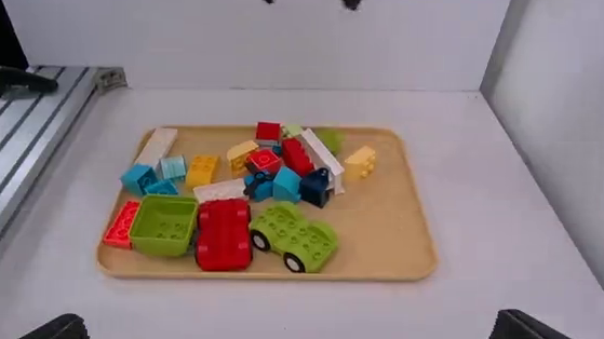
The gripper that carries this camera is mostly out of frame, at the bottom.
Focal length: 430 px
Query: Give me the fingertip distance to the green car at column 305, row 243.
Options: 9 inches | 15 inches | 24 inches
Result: 15 inches
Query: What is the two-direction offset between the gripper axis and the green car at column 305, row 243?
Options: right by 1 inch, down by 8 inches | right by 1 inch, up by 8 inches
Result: right by 1 inch, down by 8 inches
